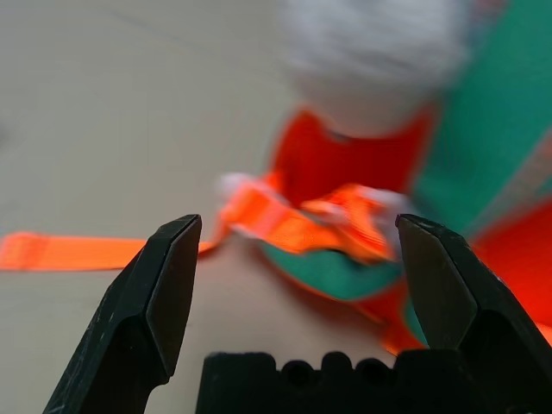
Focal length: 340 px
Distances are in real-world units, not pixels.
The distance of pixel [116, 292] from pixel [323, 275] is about 132 millimetres.
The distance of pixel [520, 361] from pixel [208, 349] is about 174 millimetres.
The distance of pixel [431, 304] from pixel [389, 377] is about 41 millimetres.
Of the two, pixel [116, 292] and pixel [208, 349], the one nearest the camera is pixel [116, 292].
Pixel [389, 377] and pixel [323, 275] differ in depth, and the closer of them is pixel [389, 377].
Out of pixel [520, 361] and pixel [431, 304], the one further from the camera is pixel [431, 304].
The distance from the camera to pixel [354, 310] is 252 millimetres.
